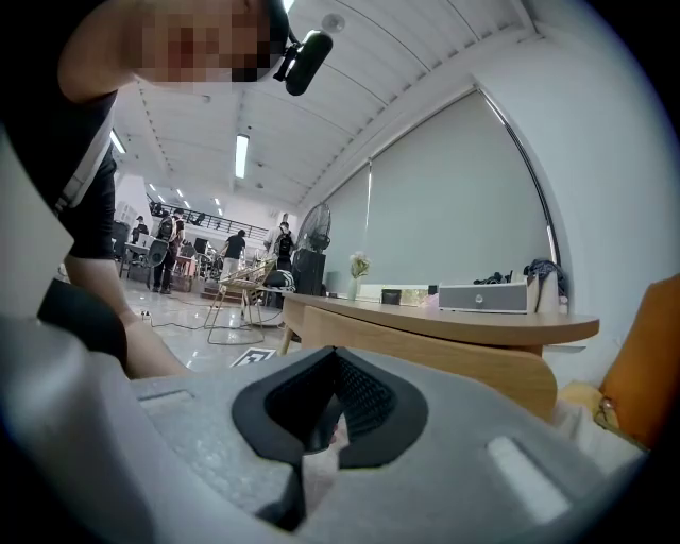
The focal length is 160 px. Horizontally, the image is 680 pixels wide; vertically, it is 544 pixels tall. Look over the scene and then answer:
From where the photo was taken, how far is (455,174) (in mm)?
1103

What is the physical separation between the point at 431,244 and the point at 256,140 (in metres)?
2.976

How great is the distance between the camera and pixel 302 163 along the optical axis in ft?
8.428

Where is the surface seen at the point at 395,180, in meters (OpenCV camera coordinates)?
(0.671, -1.038, 1.707)

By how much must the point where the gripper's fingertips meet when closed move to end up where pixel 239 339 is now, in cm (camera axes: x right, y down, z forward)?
(-79.0, 52.3, 100.3)

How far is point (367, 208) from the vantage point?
6.804 ft

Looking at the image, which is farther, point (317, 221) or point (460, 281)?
point (317, 221)

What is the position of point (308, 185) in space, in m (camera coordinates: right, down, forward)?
(-0.638, -1.739, 3.146)

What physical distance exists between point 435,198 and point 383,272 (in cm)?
88.7

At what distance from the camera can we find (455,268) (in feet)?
3.429

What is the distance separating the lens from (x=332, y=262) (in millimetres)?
2594

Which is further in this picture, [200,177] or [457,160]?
[200,177]

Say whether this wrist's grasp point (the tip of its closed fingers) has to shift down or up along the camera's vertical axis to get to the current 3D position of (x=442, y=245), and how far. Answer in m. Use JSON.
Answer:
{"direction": "up", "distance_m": 0.229}

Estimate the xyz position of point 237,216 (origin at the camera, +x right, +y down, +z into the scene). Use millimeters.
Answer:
(-2713, -1381, 3782)

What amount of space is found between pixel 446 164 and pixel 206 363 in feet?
7.657

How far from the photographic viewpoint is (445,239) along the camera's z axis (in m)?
1.144

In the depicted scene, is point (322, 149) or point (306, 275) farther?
point (322, 149)

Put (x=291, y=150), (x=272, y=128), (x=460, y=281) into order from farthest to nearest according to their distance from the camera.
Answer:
1. (x=291, y=150)
2. (x=272, y=128)
3. (x=460, y=281)

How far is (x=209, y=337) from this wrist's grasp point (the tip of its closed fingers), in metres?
1.392

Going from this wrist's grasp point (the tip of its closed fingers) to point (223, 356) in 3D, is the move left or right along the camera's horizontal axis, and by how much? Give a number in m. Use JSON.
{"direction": "left", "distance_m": 0.700}

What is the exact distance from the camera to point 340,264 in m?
2.366

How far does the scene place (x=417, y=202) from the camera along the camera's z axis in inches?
56.17

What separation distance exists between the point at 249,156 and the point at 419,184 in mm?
2888

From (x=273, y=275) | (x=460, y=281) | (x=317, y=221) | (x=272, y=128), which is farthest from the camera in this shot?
(x=272, y=128)

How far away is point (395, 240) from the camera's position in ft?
5.211

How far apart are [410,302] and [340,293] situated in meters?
1.096

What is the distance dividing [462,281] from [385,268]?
0.779 meters
